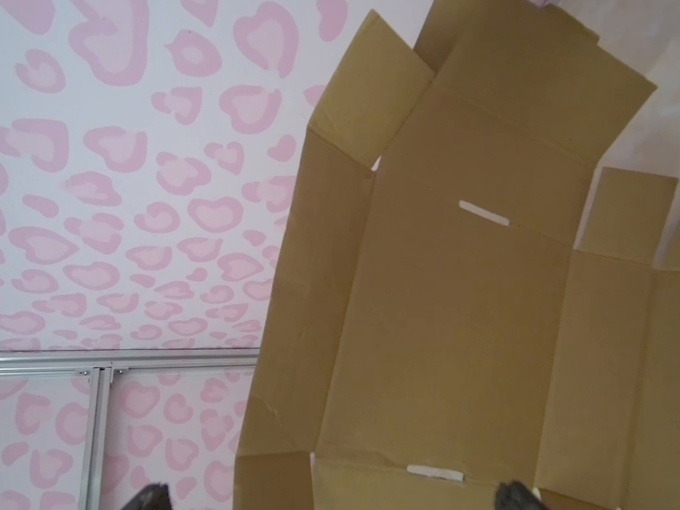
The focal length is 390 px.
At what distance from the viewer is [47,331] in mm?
647

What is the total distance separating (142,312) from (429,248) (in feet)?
1.998

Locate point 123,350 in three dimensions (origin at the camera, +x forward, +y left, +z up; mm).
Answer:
(742, 431, -178)

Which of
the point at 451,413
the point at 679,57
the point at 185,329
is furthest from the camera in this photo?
the point at 185,329

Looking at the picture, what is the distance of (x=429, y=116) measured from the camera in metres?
0.211

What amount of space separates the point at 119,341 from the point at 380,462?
0.686 m

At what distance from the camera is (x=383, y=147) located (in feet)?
0.687

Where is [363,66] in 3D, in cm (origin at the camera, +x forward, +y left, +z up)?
(18.9, -1.1, 8.2)

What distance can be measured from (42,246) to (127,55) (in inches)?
11.79

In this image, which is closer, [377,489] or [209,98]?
[377,489]

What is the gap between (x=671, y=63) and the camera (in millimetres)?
290

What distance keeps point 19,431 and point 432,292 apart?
0.775m

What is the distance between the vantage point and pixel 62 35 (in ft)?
1.126

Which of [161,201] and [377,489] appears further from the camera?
[161,201]

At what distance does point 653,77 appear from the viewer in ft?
0.982

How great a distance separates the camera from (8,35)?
1.100 feet

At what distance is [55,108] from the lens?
0.387 metres

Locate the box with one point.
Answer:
(454, 328)
